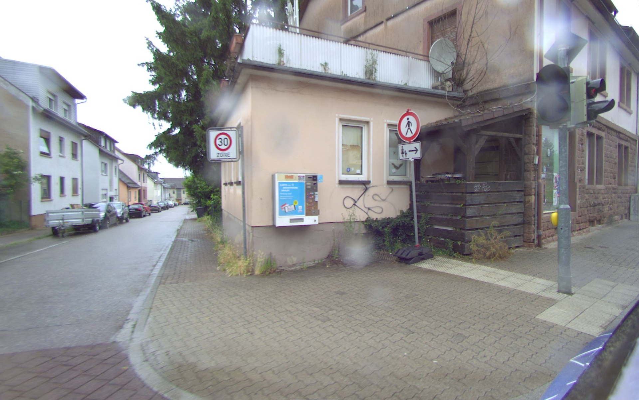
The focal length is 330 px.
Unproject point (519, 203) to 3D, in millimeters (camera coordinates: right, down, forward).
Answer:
(4648, 162, 7517)

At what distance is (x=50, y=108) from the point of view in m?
23.1

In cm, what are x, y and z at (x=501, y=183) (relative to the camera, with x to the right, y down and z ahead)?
(407, -27, 722)

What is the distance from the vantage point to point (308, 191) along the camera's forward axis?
6.79 metres

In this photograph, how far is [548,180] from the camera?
28.6 ft

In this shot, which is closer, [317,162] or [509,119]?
[317,162]

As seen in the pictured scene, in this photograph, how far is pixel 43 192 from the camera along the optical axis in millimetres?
22434

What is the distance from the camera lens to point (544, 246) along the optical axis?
7.56 m

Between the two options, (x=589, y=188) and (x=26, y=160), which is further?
(x=26, y=160)

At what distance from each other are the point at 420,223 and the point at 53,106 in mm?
26718

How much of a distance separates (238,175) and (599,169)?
12474 mm

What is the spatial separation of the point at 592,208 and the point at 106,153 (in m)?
42.0

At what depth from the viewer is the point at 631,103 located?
14062 mm

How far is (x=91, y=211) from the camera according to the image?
57.2ft

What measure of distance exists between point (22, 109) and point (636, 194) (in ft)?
102

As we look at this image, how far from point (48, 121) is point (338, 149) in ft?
76.0

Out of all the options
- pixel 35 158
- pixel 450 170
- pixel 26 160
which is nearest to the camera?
pixel 450 170

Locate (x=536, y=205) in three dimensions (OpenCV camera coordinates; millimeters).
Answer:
(5129, 211, 7641)

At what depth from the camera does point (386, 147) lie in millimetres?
7888

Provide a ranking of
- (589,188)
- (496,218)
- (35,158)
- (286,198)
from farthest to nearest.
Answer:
(35,158)
(589,188)
(496,218)
(286,198)

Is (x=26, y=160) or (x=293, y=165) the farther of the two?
(x=26, y=160)

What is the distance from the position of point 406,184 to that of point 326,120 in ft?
8.58

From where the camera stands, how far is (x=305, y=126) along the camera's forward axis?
23.1ft
